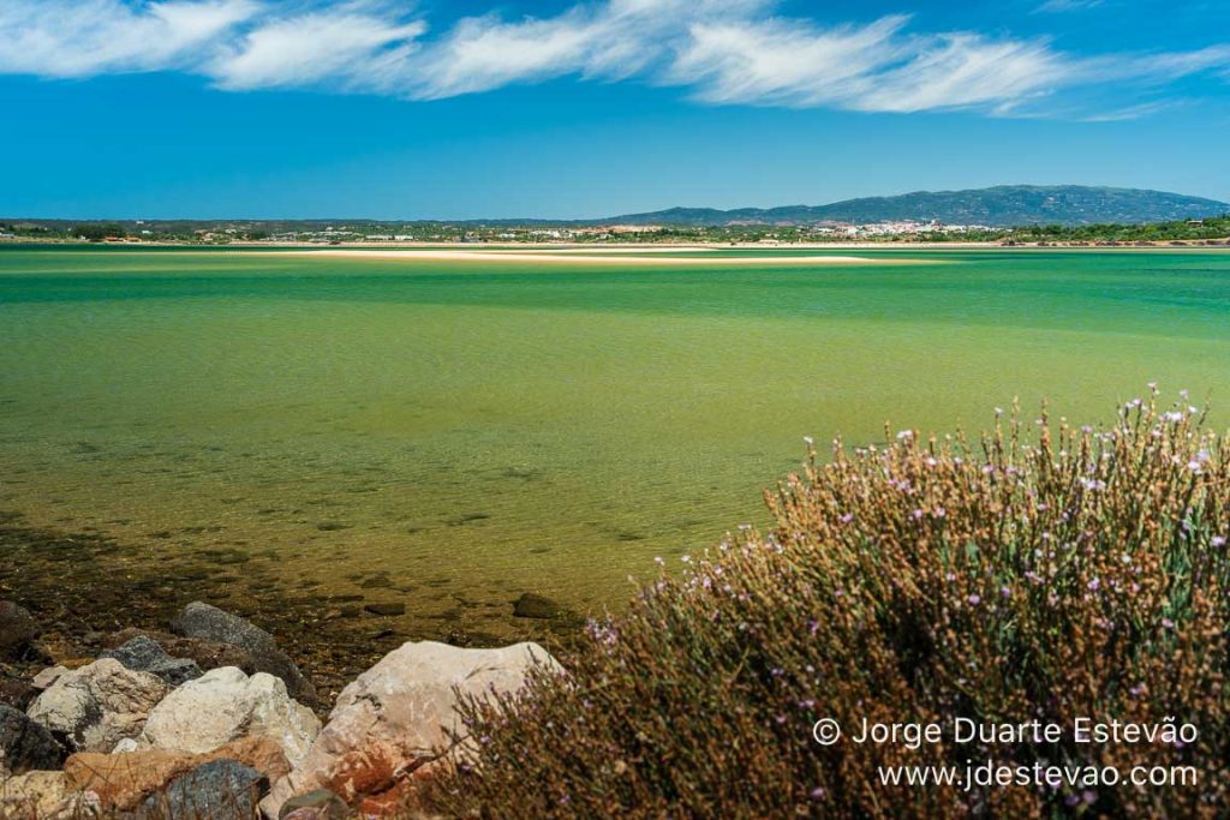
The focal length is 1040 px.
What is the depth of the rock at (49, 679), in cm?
720.3
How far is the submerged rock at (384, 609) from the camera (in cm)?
871.1
